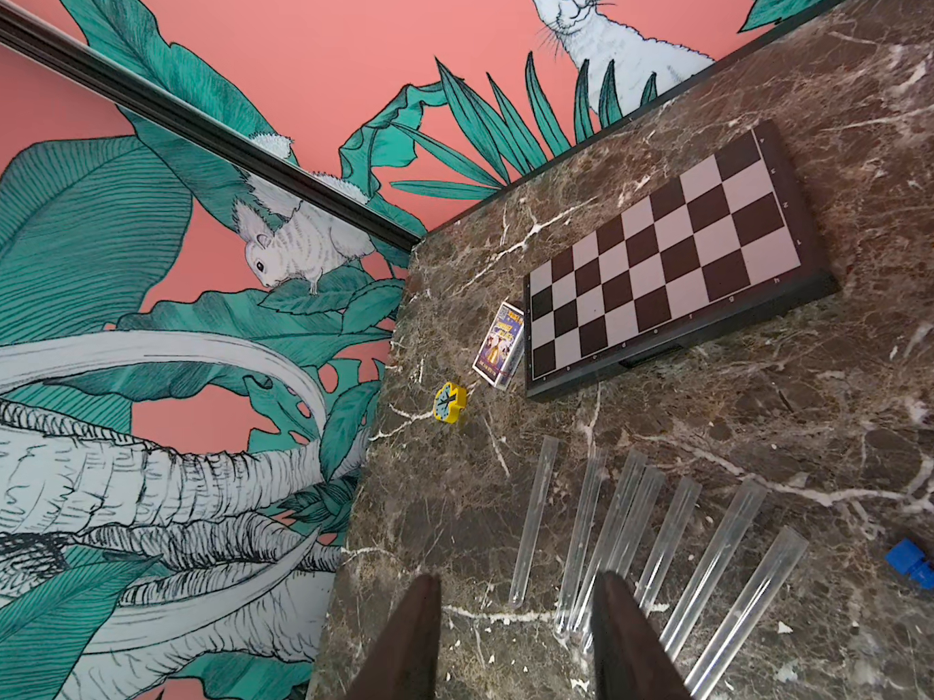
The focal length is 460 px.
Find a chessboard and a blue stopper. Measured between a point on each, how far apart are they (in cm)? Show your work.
Chessboard: at (710, 255), depth ≈ 36.7 cm
Blue stopper: at (905, 556), depth ≈ 24.2 cm
Difference across the image ≈ 17.4 cm
Depth difference = 36.7 − 24.2 = 12.5 cm
Distance = √(difference across the image² + depth difference²) = √(17.4² + 12.5²) = 21.4 cm
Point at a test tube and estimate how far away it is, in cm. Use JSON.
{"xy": [551, 442], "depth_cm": 46.3}
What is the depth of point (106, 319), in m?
0.609
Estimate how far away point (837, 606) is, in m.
0.265
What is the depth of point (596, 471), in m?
0.413
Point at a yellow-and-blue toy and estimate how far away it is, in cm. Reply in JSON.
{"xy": [452, 397], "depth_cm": 60.3}
